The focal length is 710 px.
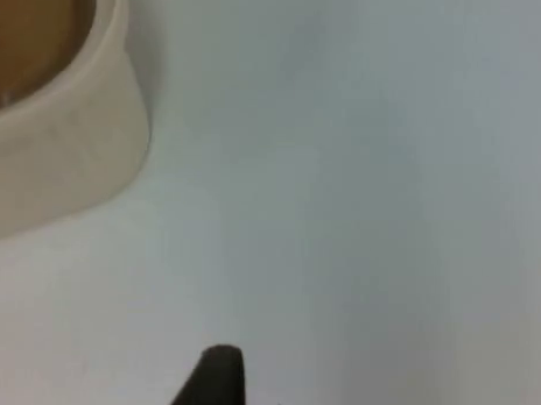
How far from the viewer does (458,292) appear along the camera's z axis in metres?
0.399

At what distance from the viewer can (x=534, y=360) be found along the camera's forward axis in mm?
380

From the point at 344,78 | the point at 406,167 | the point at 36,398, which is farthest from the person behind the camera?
the point at 344,78

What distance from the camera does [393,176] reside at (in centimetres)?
43.4

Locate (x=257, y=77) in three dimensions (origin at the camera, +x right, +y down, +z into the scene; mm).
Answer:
(-9, -84, 475)

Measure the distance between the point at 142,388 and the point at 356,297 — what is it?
0.422 feet

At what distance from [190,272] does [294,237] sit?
0.065m

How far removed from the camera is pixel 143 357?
399mm

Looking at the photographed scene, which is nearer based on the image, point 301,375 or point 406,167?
point 301,375

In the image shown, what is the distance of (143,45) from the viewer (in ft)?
1.625

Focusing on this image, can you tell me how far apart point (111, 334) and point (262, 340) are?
0.087 meters

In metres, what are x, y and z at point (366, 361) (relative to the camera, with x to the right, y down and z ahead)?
(0.052, 0.087, 0.387)

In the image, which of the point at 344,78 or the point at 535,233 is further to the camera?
the point at 344,78

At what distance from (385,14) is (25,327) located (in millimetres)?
308

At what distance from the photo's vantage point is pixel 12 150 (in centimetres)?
34.6

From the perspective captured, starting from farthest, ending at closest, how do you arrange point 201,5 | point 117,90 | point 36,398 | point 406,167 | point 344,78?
point 201,5
point 344,78
point 406,167
point 36,398
point 117,90

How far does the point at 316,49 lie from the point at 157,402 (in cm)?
25.0

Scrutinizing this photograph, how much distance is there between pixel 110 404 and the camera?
39.0 cm

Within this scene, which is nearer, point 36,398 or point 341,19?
point 36,398

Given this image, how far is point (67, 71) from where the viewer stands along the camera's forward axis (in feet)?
1.064

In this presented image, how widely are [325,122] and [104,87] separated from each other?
0.158m

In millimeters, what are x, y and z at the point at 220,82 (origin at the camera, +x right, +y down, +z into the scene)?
(-33, -81, 476)

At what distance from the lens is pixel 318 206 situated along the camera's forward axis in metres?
0.430
